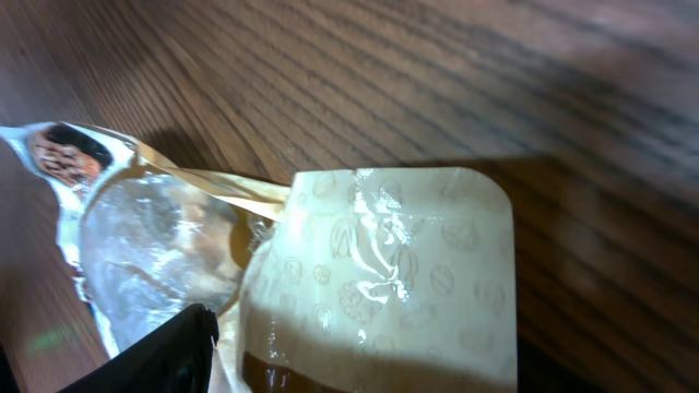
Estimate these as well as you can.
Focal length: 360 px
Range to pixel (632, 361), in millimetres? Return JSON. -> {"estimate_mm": 86}
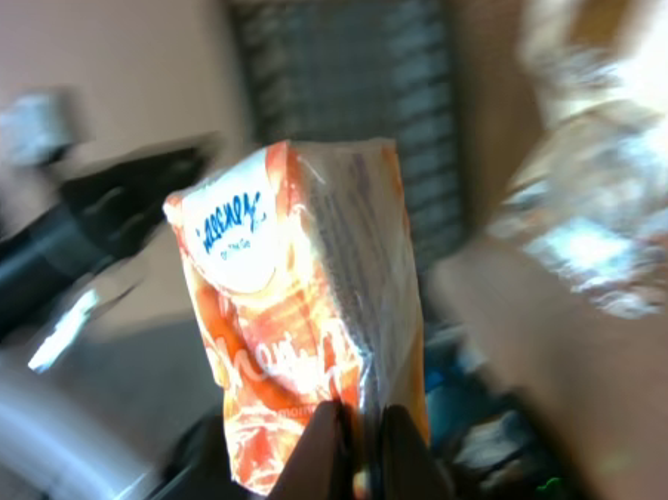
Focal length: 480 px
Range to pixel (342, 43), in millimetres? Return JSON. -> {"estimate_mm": 532}
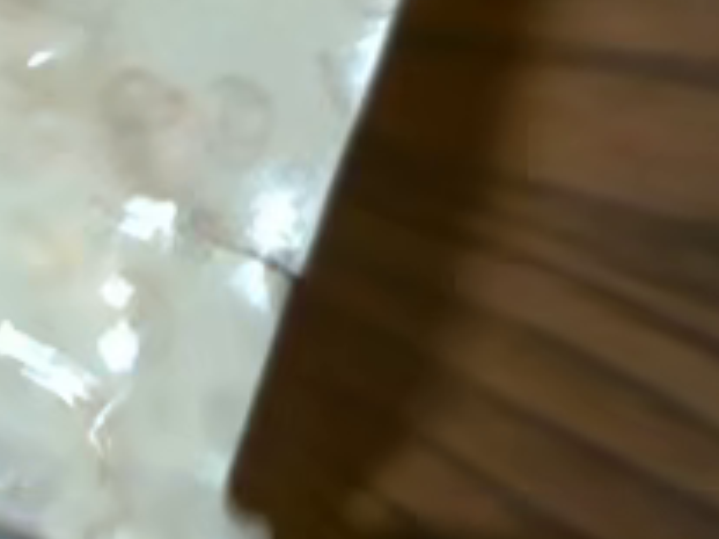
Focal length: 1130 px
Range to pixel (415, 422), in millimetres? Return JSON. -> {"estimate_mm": 89}
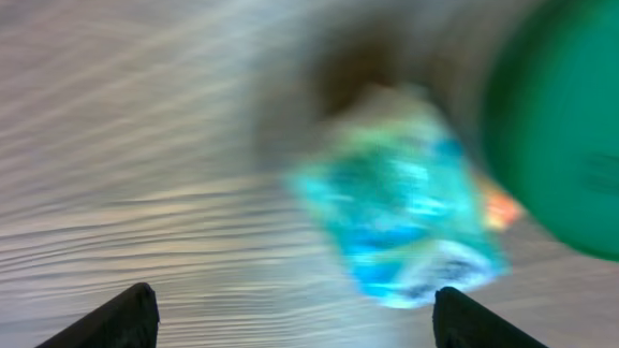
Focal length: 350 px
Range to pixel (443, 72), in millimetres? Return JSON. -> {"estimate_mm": 149}
